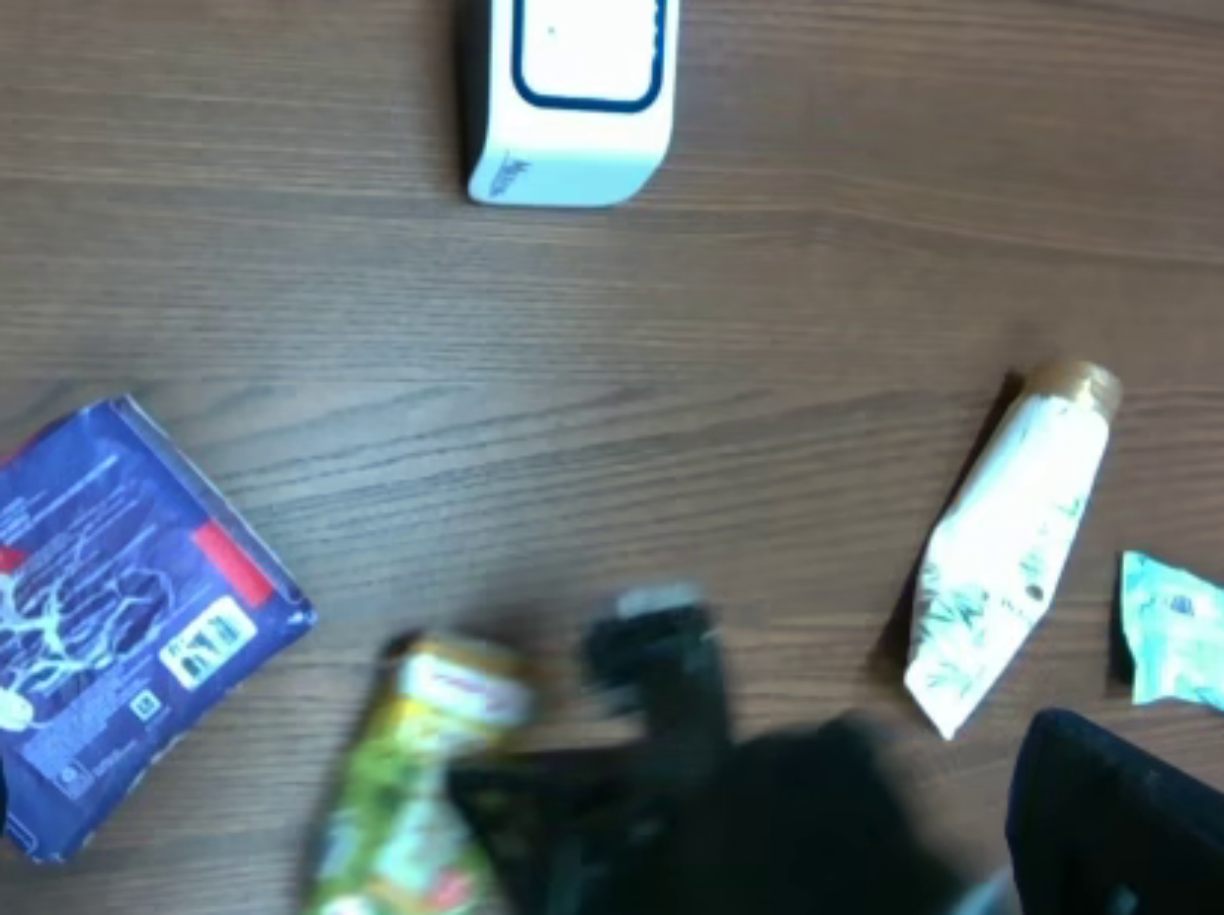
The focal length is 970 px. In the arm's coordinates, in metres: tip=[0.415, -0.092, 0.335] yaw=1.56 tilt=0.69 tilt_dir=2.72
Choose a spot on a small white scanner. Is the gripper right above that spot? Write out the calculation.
Small white scanner: at (567, 25)
Going straight down, the gripper lands at: (253, 629)
Gap right in the picture ~ 0.119 m
Gap up in the picture ~ 0.260 m
Picture right, in the arm's axes = (cos(yaw), sin(yaw)) = (cos(1.56), sin(1.56)) = (0.011, 1.000)
Picture up, in the arm's axes = (-sin(yaw), cos(yaw)) = (-1.000, 0.011)
Move = gap right * picture right + gap up * picture up = 0.119 * (0.011, 1.000) + 0.260 * (-1.000, 0.011) = (-0.259, 0.122) m
Goal = tip + move = (0.415, -0.092) + (-0.259, 0.122) = (0.156, 0.030) m
Distance to move = sqrt((-0.259)**2 + 0.122**2) = 0.286 m
Lined up (within 0.02 m)? 0.286 >= 0.02, so no
